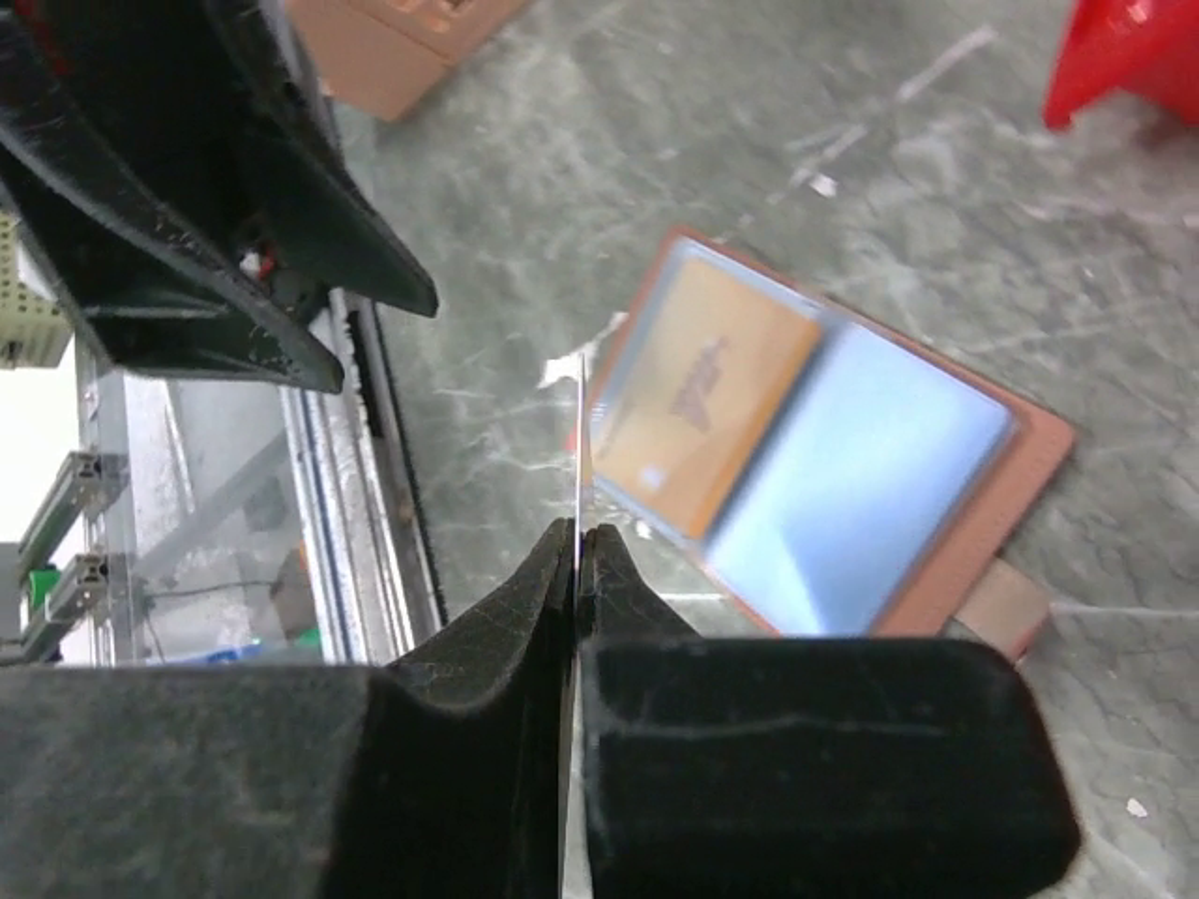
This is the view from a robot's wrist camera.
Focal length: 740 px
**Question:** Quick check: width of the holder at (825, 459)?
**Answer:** About 10.1 cm.

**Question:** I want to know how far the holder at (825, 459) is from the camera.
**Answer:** That's 23.2 cm.

